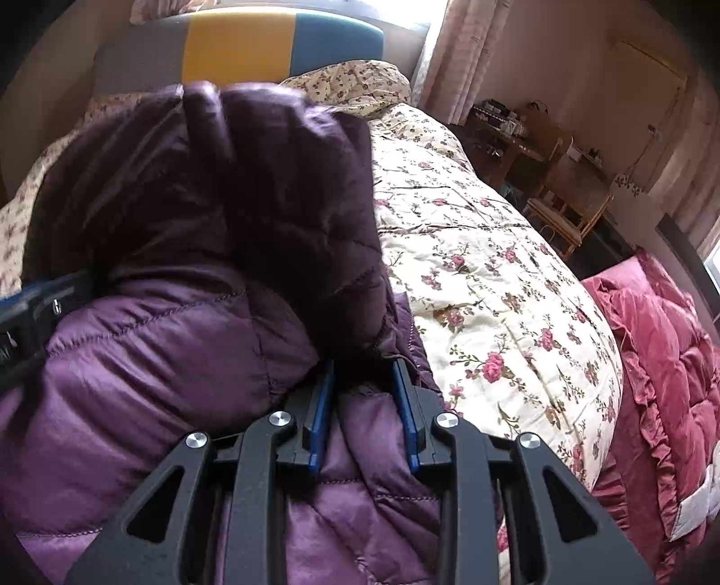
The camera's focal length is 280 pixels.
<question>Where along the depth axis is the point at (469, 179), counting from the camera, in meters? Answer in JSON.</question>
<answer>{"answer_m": 0.435}</answer>
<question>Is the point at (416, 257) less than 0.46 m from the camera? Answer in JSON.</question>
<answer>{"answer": true}</answer>
